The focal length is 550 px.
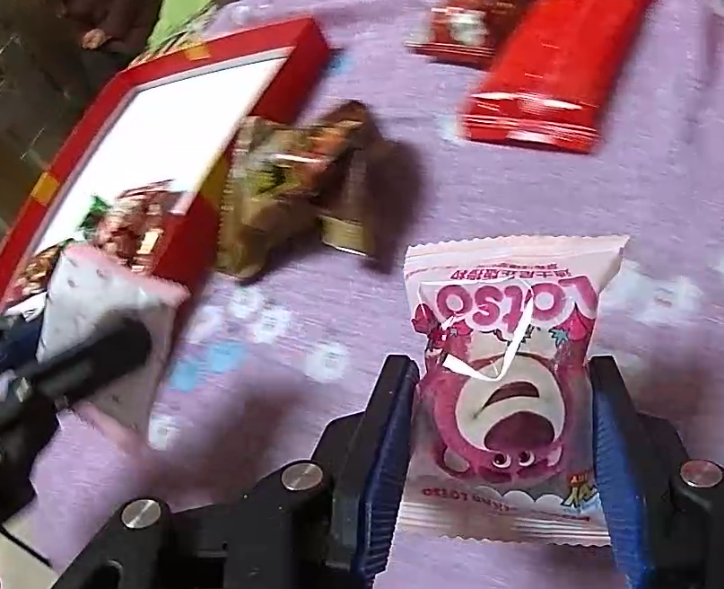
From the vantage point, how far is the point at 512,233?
0.195 meters

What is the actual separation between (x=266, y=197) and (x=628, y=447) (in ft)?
0.605

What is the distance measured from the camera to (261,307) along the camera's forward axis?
0.808 feet

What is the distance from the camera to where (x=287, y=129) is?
0.263 metres

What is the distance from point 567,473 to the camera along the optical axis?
102mm

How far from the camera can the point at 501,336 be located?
0.109 meters

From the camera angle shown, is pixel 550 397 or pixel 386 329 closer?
pixel 550 397

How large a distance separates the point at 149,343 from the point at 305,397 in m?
0.062

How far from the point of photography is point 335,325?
0.717ft

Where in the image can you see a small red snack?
(474,25)

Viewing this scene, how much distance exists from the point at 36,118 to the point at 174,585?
128.77 inches

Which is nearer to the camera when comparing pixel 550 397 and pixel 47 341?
pixel 550 397

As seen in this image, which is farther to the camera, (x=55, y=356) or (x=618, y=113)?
(x=618, y=113)

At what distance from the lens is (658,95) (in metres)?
0.188

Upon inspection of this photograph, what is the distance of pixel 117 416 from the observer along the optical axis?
0.592 ft

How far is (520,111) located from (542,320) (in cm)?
13.5

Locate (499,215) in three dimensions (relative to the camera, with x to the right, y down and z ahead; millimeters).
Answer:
(52, -30, 203)

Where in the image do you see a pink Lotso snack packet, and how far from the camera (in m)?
[505, 366], 0.105 m

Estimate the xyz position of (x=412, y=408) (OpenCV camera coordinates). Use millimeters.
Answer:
(10, 23, 112)
